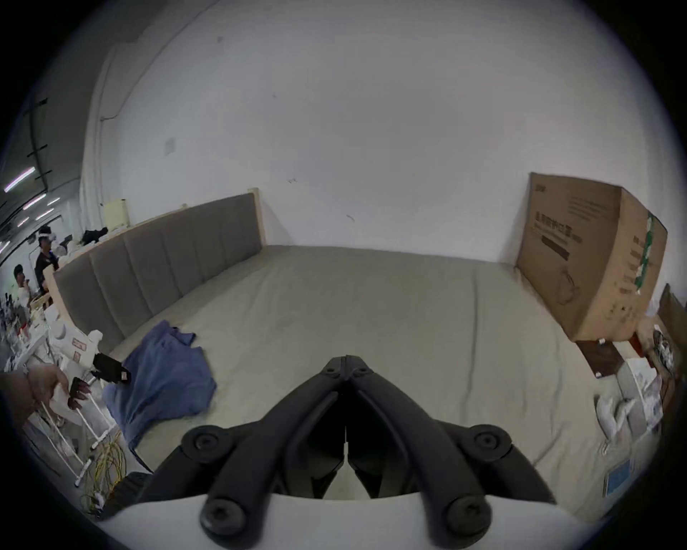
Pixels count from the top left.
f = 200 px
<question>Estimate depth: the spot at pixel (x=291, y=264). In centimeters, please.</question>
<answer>93.4</answer>
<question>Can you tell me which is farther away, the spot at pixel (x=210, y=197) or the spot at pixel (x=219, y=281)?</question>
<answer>spot at pixel (x=210, y=197)</answer>
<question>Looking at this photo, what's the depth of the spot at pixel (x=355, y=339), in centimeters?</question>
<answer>48.5</answer>
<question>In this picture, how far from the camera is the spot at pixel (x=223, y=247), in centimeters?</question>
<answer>92.4</answer>
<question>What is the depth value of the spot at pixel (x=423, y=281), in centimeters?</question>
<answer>72.2</answer>
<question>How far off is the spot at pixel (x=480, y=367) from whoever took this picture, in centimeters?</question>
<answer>35.9</answer>
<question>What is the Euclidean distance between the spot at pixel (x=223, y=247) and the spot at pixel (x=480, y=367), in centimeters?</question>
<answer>113.7</answer>
